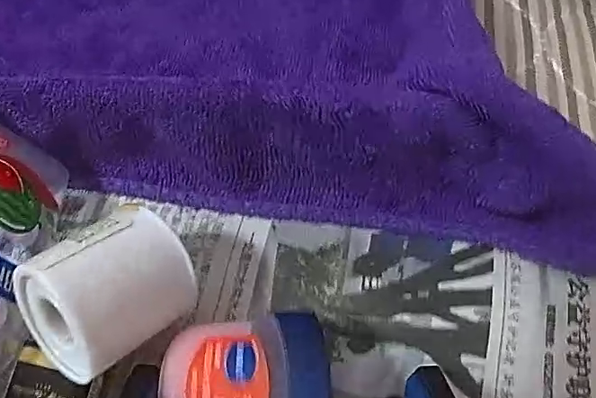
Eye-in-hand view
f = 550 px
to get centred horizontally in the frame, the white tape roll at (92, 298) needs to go right.
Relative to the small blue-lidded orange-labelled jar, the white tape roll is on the left in the image.
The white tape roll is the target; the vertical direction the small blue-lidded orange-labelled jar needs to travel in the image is up.
